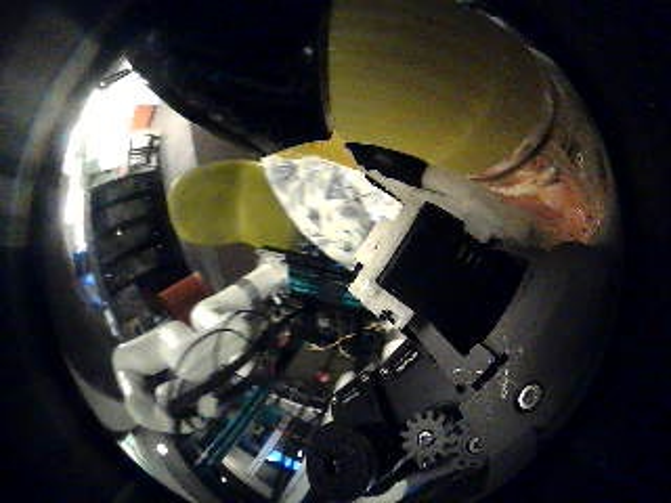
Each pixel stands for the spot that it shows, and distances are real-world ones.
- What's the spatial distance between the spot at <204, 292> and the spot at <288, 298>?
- 2.303 metres
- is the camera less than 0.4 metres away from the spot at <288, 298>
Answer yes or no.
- No
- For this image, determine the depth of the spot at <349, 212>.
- 0.343 metres
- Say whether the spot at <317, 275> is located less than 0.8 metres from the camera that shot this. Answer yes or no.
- Yes
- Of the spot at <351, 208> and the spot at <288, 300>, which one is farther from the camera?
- The spot at <288, 300>
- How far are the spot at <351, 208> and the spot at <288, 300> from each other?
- 0.432 metres
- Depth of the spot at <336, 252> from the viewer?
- 0.385 metres
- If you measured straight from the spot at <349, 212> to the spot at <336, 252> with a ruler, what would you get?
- 0.101 metres
